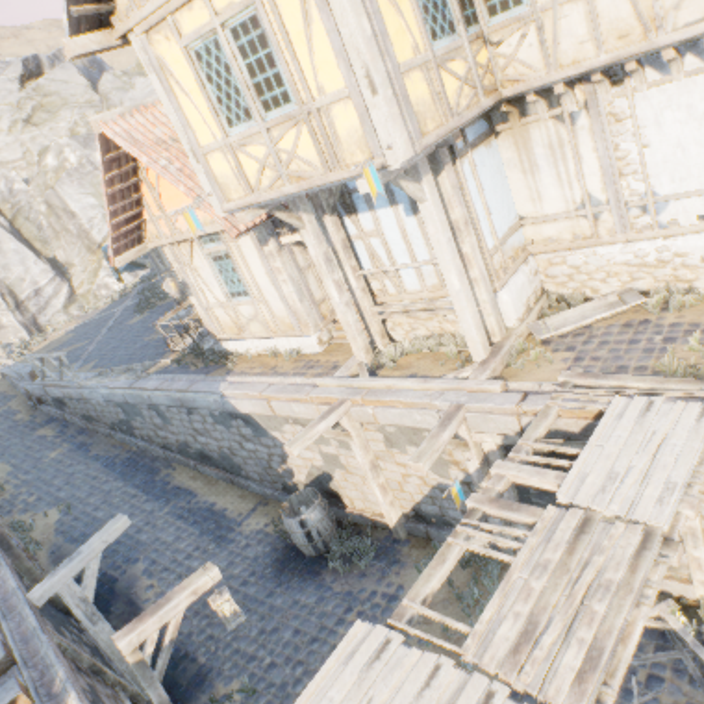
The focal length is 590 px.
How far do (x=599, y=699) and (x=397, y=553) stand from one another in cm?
739

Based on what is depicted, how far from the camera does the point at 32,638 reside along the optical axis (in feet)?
28.7

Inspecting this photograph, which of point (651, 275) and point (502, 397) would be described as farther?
point (651, 275)

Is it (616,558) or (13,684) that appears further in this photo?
(13,684)

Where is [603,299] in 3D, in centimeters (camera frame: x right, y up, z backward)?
(450, 95, -1039)

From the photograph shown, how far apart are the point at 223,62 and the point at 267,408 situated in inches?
271

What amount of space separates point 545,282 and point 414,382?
3402mm

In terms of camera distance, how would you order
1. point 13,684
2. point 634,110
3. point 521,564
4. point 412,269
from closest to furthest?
point 521,564, point 13,684, point 634,110, point 412,269

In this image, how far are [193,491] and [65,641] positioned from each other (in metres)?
6.27

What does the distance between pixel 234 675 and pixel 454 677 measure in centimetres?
707

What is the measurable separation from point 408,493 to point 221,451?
593 centimetres

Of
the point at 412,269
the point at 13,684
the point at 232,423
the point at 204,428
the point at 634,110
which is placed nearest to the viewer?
the point at 13,684

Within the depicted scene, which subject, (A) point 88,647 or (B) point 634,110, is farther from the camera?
(A) point 88,647

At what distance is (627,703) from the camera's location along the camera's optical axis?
26.0 ft

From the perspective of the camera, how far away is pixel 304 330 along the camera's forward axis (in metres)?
14.0

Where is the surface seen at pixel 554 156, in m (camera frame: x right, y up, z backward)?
(3.55, 3.40, -10.09)

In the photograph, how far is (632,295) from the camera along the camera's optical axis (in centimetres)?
1004

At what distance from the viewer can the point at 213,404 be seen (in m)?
14.1

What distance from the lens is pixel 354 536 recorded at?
12800 millimetres

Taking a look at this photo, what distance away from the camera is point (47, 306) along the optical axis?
42.8m

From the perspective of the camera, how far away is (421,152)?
316 inches

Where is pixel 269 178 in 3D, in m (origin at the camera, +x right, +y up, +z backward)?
(-1.25, 2.68, -9.15)

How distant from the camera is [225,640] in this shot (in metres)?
11.9
